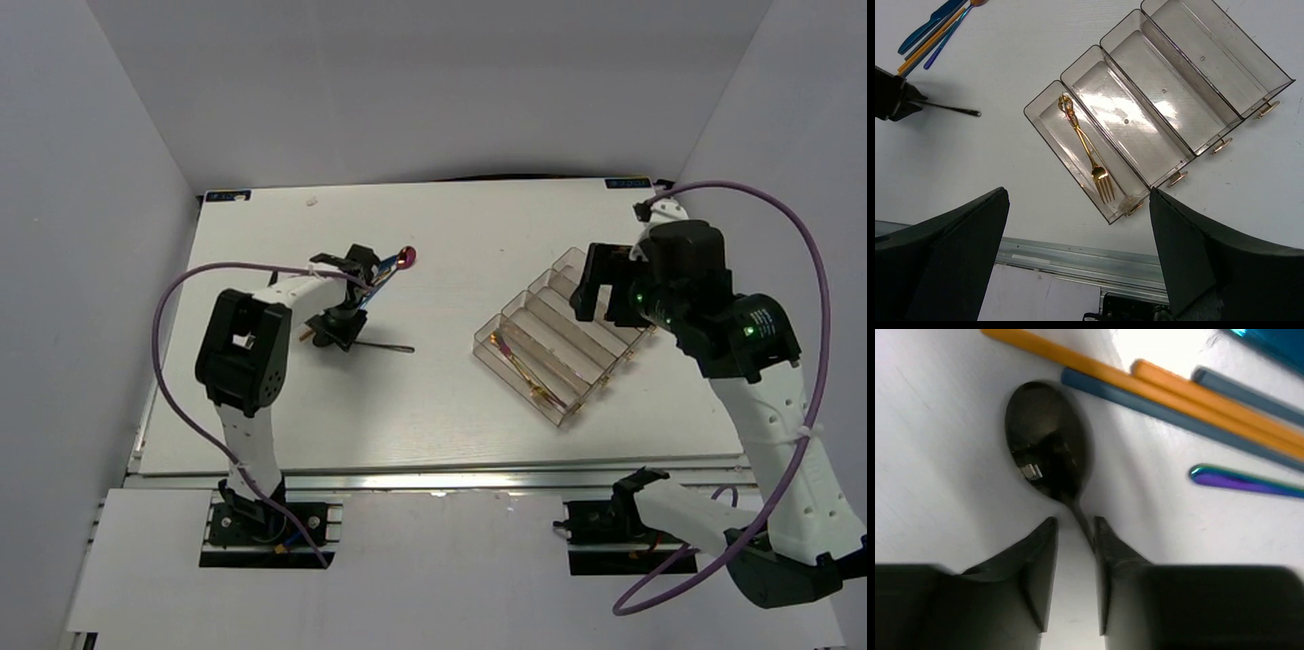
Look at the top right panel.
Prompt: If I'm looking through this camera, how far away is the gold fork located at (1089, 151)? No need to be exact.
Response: 46 cm

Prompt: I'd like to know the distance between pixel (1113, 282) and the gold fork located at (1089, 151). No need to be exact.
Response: 23 cm

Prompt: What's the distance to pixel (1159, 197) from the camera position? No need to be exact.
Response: 13 cm

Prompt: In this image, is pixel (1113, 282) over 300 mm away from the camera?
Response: Yes

